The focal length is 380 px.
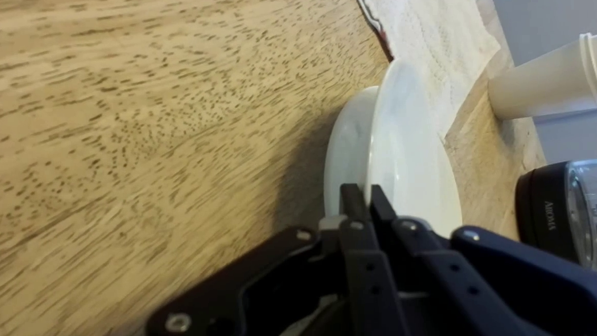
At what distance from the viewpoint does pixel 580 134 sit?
138.0 centimetres

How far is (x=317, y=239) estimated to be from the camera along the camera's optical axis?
0.398 ft

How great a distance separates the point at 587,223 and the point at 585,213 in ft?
0.04

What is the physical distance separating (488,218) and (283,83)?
11.66 inches

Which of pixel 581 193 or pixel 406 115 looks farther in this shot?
pixel 581 193

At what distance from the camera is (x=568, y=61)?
1.345 feet

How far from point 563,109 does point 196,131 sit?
1.451 ft

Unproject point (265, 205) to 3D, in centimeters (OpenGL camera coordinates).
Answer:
(-1.6, -1.8, -18.4)

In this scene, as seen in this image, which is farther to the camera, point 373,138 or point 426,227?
point 373,138

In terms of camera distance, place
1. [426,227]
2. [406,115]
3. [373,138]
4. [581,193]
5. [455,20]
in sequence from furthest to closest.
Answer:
[581,193], [455,20], [406,115], [373,138], [426,227]

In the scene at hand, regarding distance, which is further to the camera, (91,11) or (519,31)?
(519,31)

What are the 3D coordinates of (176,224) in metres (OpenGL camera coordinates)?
(-0.049, -0.023, -0.151)

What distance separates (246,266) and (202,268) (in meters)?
0.06

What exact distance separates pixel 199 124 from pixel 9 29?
0.07 m

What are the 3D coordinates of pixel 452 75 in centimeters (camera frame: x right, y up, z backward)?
(15.5, 9.4, -38.1)

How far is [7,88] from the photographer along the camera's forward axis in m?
0.12

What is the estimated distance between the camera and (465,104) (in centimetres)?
40.4

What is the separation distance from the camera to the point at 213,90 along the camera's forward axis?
6.90 inches

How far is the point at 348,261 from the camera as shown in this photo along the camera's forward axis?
0.332 ft

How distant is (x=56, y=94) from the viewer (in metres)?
0.13

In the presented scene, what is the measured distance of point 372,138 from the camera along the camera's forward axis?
166 millimetres

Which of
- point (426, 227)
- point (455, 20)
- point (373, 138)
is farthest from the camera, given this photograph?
point (455, 20)

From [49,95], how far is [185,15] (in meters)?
0.07
